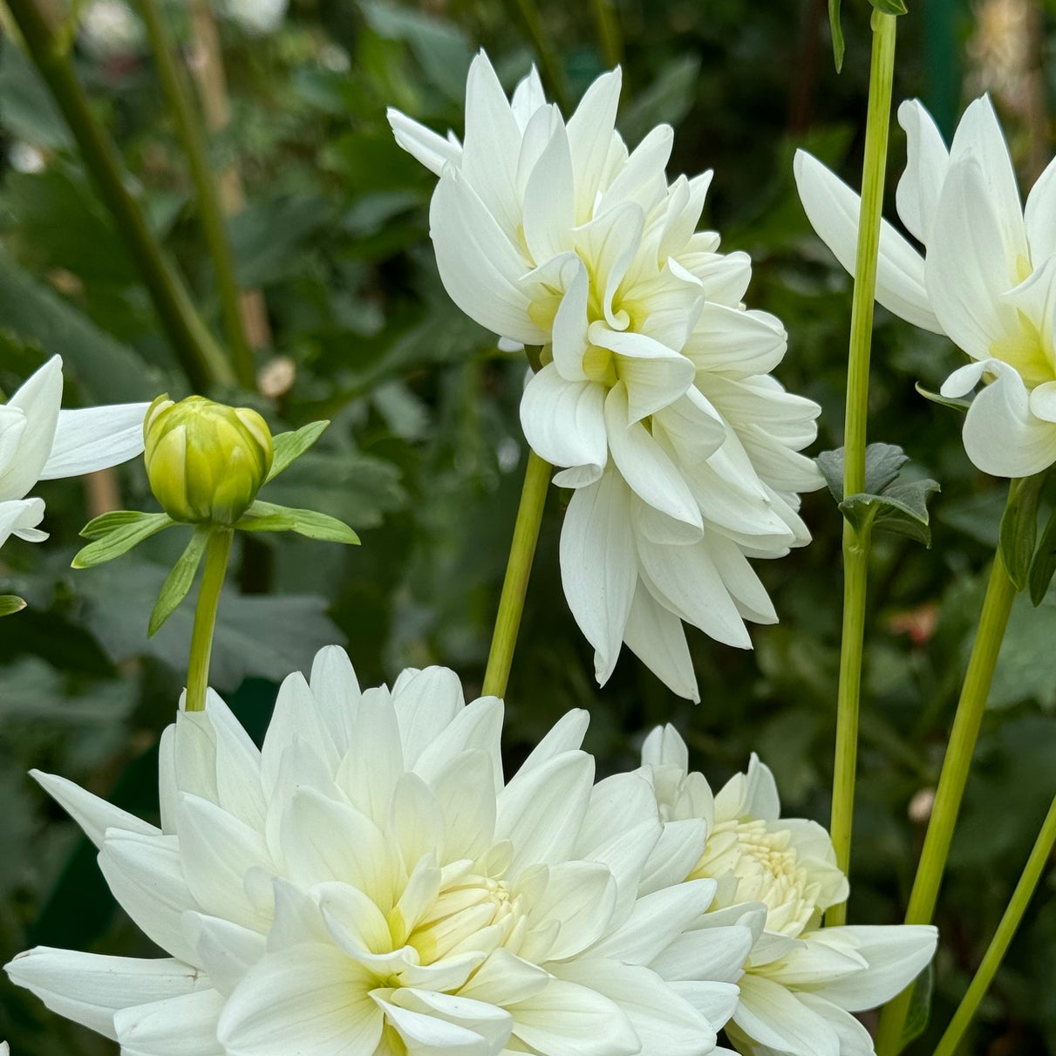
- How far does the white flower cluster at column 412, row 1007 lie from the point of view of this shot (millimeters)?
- 373 millimeters
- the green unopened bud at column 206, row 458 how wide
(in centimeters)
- 2.2 centimeters
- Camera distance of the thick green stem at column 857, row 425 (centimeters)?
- 43.5 centimeters
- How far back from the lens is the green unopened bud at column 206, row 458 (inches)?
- 15.3 inches
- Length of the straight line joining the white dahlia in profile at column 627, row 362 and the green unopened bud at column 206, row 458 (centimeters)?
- 7.3 centimeters
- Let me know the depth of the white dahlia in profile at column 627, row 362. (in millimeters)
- 410 millimeters
